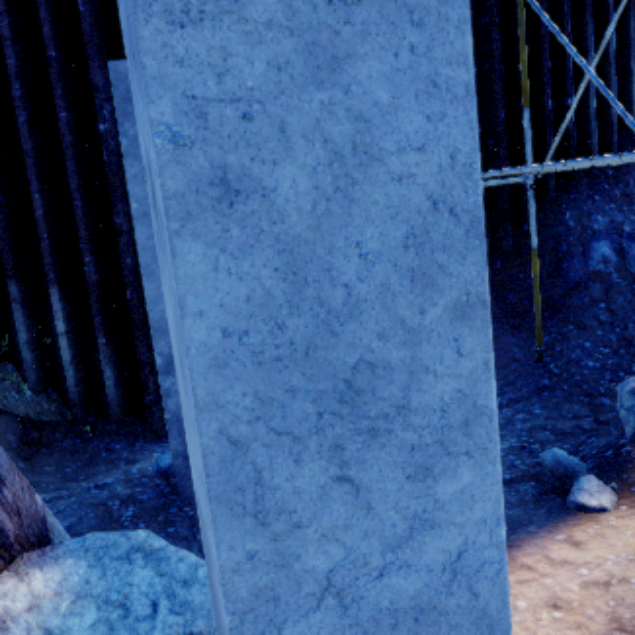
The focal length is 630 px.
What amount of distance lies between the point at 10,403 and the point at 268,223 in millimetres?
9020

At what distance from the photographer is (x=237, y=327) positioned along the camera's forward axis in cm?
112

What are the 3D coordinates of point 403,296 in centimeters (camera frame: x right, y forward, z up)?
(17, 120, 4)

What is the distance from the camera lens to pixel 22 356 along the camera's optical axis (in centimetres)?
914

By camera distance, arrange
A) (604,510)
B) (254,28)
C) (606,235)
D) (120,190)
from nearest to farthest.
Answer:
(254,28) → (604,510) → (120,190) → (606,235)

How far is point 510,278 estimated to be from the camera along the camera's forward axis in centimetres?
1089

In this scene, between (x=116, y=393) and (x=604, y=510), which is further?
(x=116, y=393)

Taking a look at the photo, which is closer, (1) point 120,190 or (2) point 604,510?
(2) point 604,510

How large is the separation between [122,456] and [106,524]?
2643 millimetres

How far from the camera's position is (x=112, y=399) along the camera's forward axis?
377 inches

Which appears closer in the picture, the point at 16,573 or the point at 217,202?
the point at 217,202

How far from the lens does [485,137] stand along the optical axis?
10.8m

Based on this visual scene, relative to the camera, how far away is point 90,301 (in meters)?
9.29

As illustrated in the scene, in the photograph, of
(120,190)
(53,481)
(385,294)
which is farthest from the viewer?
(120,190)

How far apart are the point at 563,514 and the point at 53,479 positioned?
235 inches

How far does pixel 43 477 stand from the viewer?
26.3 ft

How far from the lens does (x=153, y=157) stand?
1.12 meters

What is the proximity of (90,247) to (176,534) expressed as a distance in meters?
4.91

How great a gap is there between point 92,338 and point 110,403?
996mm

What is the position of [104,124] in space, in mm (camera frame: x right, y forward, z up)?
(-2963, 8986, 2730)

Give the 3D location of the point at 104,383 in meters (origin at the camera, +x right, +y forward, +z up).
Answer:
(-3.10, 9.52, -0.97)

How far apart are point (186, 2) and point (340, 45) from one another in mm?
266

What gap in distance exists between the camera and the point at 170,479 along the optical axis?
6828 millimetres
